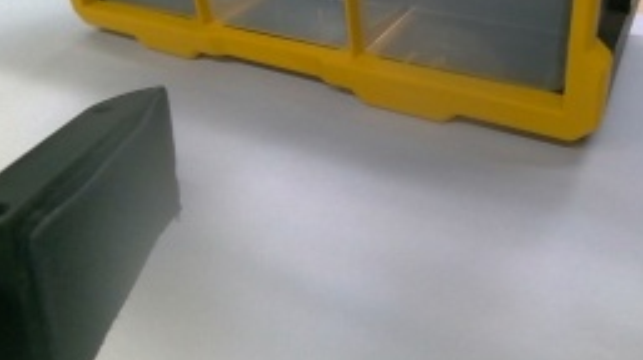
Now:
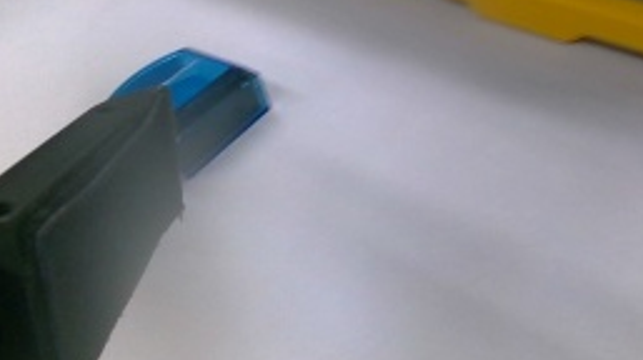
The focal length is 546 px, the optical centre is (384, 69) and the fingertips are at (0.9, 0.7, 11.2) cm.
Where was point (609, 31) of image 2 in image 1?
[476, 109]
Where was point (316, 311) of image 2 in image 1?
out of view
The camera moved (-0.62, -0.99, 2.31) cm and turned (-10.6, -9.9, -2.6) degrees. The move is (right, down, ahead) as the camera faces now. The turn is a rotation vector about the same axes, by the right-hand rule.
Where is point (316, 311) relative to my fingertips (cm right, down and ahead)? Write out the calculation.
In image 1: out of view, so can't triangulate
Depth ~ 17.3 cm
Right of the camera = (x - centre x) * depth / focal length = (316 - 384) * 17.3 / 546 = -2.2 cm
Down from the camera = (y - centre y) * depth / focal length = (311 - 69) * 17.3 / 546 = 7.7 cm
From the fingertips = (right, down, depth) - fingertips = (-2.2, 7.7, 17.3) - (0.9, 0.7, 11.2) = (-3.1, 7.0, 6.1) cm
Between the fingers? no
